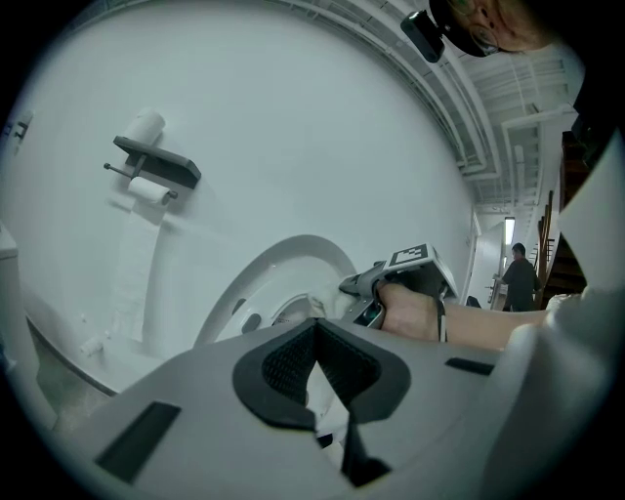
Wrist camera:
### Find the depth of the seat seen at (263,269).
0.272 metres

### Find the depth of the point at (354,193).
0.536 metres

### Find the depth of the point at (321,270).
0.350 metres

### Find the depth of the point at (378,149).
0.585 metres

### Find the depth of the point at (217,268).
0.365 metres

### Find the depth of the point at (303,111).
0.425 metres

